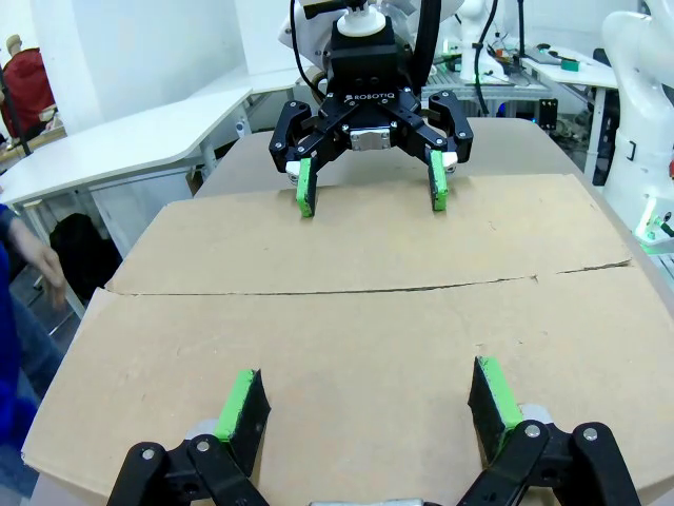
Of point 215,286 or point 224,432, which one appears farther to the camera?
point 215,286

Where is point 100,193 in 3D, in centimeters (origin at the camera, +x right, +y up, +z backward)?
(-108.8, 30.0, -151.2)

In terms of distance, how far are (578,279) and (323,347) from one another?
0.135 m

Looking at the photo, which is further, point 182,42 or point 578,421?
point 182,42

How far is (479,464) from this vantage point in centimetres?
11.3

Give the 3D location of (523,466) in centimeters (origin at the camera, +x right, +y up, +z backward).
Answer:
(4.5, -5.0, -7.5)

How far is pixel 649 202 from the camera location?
0.484 m

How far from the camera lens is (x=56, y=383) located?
0.521ft

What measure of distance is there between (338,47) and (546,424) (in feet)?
0.838

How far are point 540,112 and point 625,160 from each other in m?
1.051

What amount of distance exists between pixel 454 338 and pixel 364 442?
61mm

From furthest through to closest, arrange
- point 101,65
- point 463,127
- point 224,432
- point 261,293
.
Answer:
point 101,65, point 463,127, point 261,293, point 224,432

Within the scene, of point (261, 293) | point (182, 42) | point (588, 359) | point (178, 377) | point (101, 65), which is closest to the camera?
point (588, 359)

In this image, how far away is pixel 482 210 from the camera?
0.233 meters

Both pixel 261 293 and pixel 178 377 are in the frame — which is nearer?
pixel 178 377

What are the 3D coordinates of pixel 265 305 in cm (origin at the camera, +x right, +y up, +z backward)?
(-3.6, -2.4, -19.2)

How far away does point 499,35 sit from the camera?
190.7 centimetres

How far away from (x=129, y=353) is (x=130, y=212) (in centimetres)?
167.5

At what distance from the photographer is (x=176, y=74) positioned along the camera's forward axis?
1.858 metres

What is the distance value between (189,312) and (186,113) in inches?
40.03

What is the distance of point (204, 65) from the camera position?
7.020 ft

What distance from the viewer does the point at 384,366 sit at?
0.506 ft

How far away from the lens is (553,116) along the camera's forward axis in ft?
4.498
